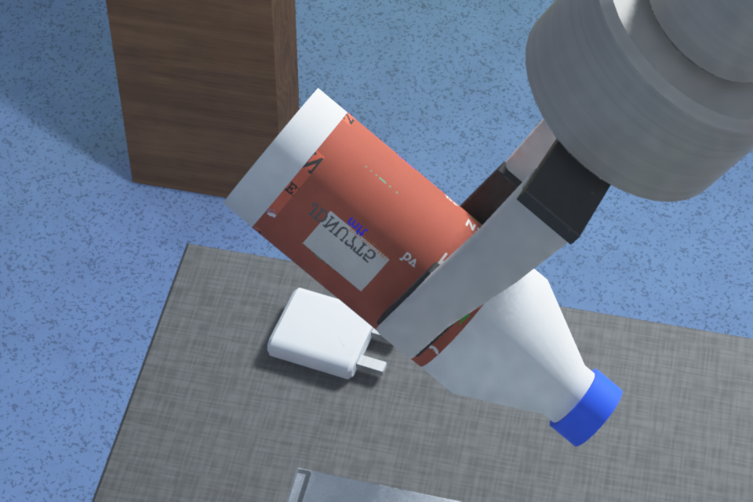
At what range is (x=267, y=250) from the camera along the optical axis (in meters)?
2.132

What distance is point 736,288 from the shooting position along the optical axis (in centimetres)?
209.9

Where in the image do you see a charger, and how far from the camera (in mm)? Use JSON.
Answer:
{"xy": [324, 336], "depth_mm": 937}

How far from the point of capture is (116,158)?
7.307 ft

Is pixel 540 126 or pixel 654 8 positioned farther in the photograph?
pixel 540 126

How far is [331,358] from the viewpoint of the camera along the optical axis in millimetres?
928

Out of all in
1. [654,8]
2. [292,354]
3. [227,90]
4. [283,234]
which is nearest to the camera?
[654,8]

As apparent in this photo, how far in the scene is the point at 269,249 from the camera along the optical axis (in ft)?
7.000

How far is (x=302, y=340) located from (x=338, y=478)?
276 millimetres

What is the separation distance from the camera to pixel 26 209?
2.172 m

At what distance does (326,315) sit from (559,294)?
117.1 cm

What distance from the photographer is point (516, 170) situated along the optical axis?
0.715 meters

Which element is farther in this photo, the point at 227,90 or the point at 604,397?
the point at 227,90

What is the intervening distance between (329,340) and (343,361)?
0.051 ft

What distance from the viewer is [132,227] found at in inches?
84.83

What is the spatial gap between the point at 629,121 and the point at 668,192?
0.122 feet

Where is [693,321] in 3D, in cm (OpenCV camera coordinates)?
(36.7, 8.1, 206.7)

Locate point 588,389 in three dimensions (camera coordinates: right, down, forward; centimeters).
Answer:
(8.5, 5.5, 71.6)
